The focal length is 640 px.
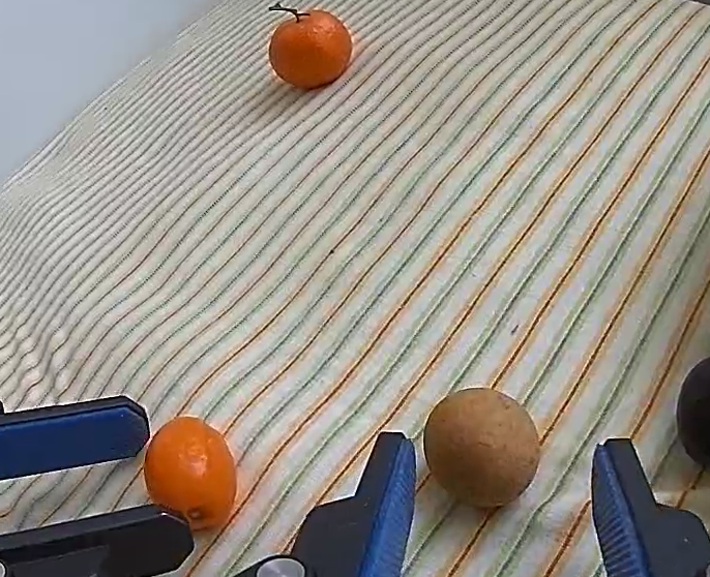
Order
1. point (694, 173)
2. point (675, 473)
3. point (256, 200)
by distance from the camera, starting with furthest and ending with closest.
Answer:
point (256, 200)
point (694, 173)
point (675, 473)

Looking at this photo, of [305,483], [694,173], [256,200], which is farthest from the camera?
[256,200]

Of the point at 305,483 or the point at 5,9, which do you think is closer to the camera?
the point at 305,483

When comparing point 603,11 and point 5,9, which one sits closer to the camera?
point 603,11

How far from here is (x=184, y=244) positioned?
24.1cm

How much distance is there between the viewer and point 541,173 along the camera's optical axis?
0.200 meters

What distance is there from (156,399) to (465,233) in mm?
110

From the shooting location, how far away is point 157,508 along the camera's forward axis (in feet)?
0.447

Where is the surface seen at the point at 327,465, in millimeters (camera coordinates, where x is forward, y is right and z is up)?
(157, -8, -45)

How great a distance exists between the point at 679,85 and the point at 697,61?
0.019m

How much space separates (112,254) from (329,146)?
0.329 feet

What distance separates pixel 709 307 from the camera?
0.148m

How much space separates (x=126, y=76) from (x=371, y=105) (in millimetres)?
210

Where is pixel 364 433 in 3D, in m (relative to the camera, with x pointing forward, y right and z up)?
(0.161, 0.002, -0.037)

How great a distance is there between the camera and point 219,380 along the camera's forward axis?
0.188 meters

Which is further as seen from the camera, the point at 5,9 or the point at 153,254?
the point at 5,9

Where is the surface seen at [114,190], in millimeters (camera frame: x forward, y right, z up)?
(289, -117, 46)

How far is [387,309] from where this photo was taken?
18.6 centimetres

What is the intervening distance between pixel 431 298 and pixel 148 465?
92mm

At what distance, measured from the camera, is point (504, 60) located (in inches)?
9.64

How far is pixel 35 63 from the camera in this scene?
343mm

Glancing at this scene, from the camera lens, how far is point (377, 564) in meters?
0.085

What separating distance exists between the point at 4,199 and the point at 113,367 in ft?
0.645
